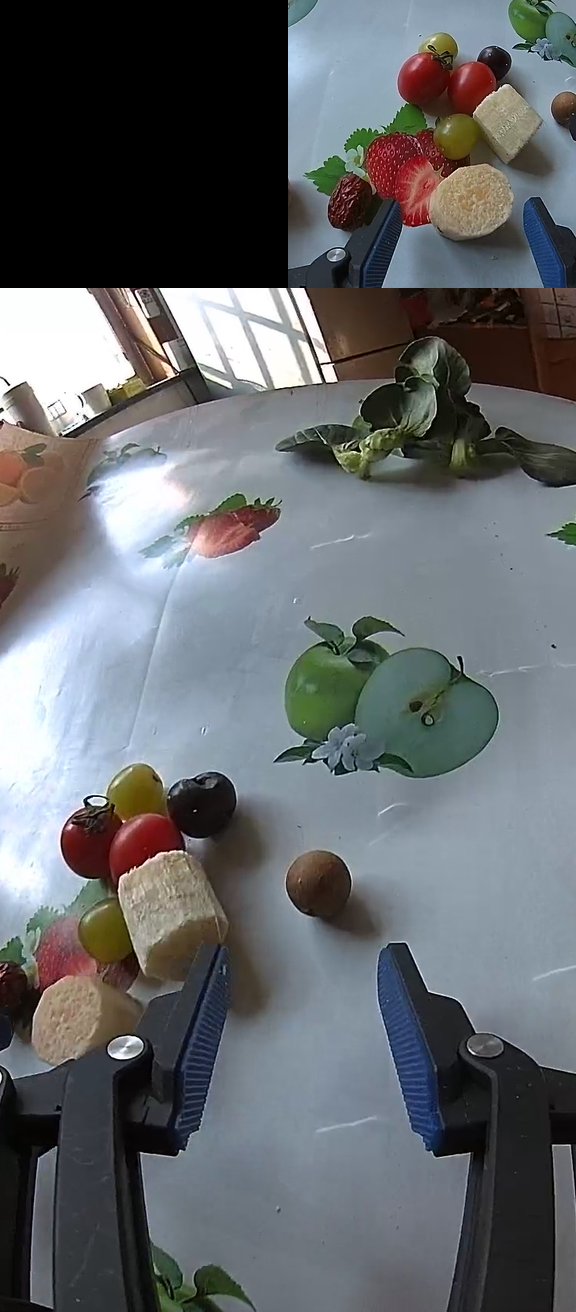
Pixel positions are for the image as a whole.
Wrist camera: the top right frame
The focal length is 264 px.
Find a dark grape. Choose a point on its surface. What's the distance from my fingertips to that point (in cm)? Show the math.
Where the fingertips would meet: at (461, 203), depth ≈ 13.1 cm
Dark grape: at (494, 61), depth ≈ 16.5 cm
Ahead = object depth - fingertip depth = 16.5 - 13.1 = 3.4 cm
Right of the fingertips ≈ 2.1 cm
Down from the fingertips ≈ -8.2 cm
Distance = √(ahead² + right² + down²) = √(3.4² + 2.1² + (-8.2)²) = 9.1 cm
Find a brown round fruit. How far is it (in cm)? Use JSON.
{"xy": [566, 107], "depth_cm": 16.9}
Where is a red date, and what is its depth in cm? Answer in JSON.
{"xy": [349, 202], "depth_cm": 11.6}
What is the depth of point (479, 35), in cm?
19.3
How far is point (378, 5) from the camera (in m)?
0.182
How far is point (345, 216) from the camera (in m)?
0.113
